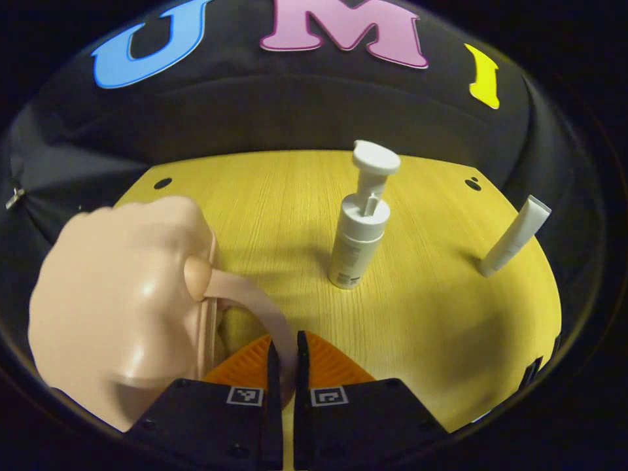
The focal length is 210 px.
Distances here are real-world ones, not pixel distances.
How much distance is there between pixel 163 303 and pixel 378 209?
18.5 cm

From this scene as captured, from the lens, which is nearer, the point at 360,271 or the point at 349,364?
the point at 349,364

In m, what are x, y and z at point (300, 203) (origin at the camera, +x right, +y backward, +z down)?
(-0.025, -0.393, -0.067)

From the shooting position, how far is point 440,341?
205 millimetres

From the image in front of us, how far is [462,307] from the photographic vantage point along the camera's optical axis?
0.772 ft

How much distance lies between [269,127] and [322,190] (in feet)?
0.755

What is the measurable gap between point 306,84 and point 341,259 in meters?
0.406

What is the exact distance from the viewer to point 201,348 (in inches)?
4.52

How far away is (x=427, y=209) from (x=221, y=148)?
52.9cm

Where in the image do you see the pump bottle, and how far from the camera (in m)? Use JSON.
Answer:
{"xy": [361, 226], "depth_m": 0.182}

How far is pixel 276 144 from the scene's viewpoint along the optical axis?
1.636 ft

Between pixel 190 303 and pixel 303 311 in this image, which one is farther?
pixel 303 311

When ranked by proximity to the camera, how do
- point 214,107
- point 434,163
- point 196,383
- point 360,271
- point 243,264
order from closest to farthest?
1. point 196,383
2. point 360,271
3. point 243,264
4. point 214,107
5. point 434,163

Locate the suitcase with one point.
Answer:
[120, 307]

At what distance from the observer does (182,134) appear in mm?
413

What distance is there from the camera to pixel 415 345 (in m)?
0.206

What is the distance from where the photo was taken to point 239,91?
33.0cm

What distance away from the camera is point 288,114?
411mm

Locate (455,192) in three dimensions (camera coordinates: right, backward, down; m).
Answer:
(0.355, -0.429, -0.121)
